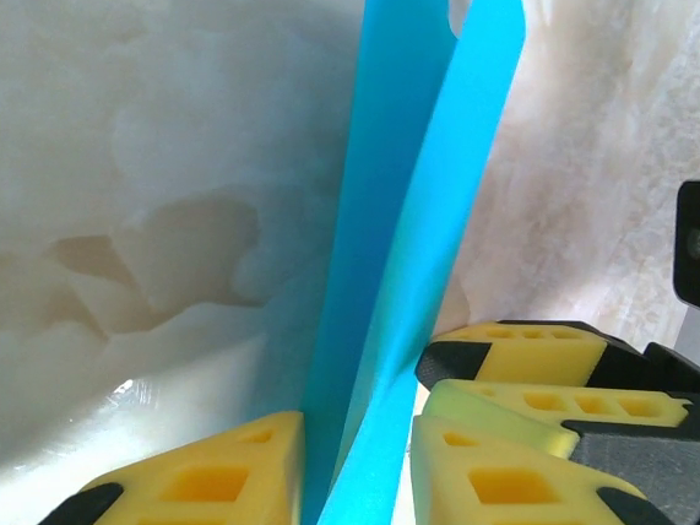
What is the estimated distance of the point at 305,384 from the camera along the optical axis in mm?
130

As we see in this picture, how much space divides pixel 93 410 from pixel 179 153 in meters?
0.052

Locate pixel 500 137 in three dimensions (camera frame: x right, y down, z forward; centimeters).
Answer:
(5.1, -4.2, 16.3)

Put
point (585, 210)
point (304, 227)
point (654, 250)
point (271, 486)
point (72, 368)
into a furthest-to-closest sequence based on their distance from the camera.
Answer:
point (654, 250)
point (585, 210)
point (304, 227)
point (72, 368)
point (271, 486)

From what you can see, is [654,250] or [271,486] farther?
[654,250]

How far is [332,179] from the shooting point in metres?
0.117

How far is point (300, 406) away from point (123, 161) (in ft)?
0.257

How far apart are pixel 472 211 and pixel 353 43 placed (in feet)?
0.249

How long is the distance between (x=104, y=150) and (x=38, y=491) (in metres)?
0.065

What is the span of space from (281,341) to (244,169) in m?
0.045

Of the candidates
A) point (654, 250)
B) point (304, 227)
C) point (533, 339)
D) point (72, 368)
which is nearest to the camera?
point (72, 368)

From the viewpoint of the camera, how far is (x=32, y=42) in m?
0.070

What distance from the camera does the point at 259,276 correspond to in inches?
4.38

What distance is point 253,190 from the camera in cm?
10.3

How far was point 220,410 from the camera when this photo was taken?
0.115 m

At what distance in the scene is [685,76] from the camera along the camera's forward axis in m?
0.281

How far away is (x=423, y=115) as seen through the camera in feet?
0.399

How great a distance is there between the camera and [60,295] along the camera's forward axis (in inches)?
3.27

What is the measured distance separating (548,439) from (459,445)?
0.043m

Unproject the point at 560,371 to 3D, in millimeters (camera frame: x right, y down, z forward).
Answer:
(73, 37, 165)

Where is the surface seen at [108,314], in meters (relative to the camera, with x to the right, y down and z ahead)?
(-0.045, 0.010, 0.090)

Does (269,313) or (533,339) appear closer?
(269,313)

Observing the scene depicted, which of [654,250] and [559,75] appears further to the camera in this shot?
[654,250]
